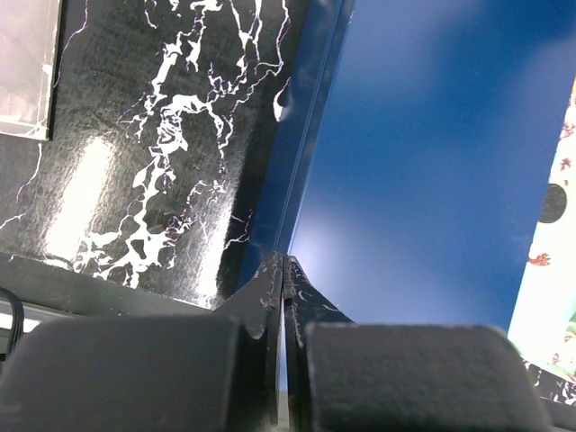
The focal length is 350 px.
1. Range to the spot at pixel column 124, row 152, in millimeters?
262mm.
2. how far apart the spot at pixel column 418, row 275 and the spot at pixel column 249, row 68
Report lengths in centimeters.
20.8cm.
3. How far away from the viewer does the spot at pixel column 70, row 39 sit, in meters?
0.242m.
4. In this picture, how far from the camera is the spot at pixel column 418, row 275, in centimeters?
24.8cm.
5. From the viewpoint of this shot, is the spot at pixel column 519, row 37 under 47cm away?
Yes.
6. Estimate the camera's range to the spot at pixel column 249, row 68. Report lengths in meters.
0.284m.
